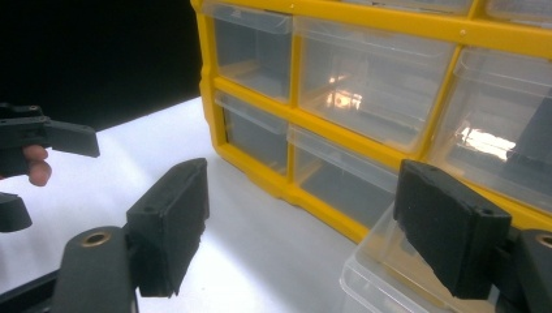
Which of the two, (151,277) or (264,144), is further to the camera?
(264,144)

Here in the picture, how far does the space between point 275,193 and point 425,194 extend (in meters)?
0.260

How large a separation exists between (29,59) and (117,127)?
140mm

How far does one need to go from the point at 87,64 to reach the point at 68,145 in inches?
10.31

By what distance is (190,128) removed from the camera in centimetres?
46.9

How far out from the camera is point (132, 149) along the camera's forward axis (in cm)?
42.0

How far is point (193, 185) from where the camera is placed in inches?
3.22

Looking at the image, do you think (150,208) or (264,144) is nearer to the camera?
(150,208)

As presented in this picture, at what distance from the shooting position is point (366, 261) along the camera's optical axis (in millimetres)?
192

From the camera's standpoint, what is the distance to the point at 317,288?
253 mm

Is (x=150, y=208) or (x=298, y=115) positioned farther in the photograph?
(x=298, y=115)

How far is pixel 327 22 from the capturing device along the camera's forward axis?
206 mm

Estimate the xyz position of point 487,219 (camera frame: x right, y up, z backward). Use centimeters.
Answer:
(4.9, -1.5, -6.5)

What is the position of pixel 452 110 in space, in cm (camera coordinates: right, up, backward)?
(11.3, 2.9, -18.0)

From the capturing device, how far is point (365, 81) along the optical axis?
0.215 meters

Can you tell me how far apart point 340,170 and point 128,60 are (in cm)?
39.5

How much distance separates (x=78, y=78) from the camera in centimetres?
42.6
